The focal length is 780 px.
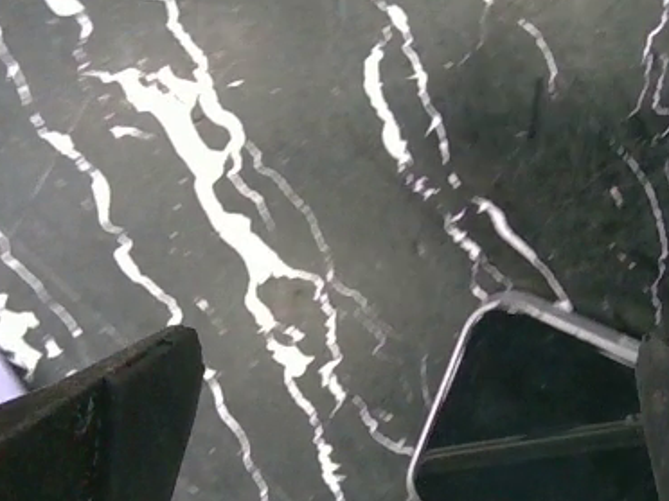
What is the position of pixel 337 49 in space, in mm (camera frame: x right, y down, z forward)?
(1, -45, 176)

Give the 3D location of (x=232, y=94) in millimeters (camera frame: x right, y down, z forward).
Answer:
(-23, -37, 192)

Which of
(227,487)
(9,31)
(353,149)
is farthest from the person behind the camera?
(227,487)

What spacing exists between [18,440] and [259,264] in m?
0.116

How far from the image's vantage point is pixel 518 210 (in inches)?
6.78

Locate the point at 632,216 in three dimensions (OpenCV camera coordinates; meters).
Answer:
(0.064, -0.007, 0.162)

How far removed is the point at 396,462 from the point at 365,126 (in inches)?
3.70

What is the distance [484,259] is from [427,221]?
1.6cm

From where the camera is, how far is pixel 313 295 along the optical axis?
0.205 metres

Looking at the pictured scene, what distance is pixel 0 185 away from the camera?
0.235m

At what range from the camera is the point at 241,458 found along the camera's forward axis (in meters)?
0.240

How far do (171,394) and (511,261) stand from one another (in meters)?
0.081

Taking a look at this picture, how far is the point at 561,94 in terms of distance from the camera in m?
0.158

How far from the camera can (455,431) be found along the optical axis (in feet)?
0.648

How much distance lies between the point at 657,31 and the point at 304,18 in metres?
0.076

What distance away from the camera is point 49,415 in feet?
0.336

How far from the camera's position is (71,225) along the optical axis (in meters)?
0.230

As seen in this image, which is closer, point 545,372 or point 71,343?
point 545,372

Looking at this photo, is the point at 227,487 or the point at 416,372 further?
the point at 227,487

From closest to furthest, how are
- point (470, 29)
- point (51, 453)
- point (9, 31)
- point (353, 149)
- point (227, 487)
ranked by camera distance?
point (51, 453) < point (470, 29) < point (353, 149) < point (9, 31) < point (227, 487)

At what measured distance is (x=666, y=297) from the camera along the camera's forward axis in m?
0.165

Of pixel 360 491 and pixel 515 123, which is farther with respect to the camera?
pixel 360 491

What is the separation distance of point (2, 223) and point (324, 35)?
119 mm
